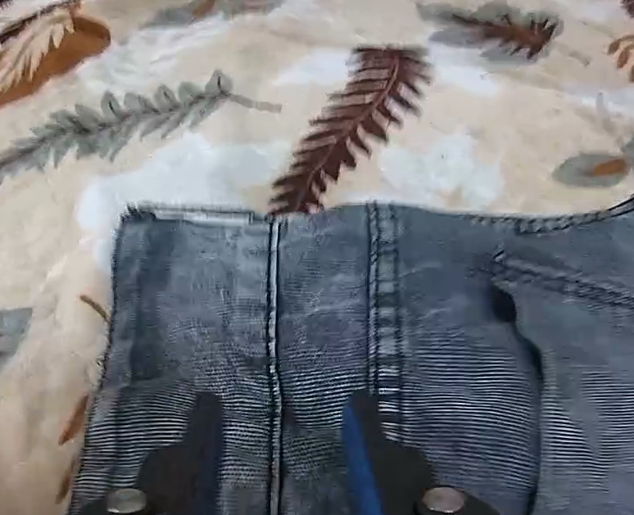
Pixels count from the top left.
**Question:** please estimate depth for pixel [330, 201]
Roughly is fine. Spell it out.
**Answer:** Two hundred sixty-four millimetres.

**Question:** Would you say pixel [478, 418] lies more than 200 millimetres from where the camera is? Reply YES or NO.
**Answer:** NO.

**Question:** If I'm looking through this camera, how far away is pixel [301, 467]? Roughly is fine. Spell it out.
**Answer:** One hundred forty-nine millimetres.

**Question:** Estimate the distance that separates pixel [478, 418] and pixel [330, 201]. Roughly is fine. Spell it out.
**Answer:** One hundred forty-six millimetres.

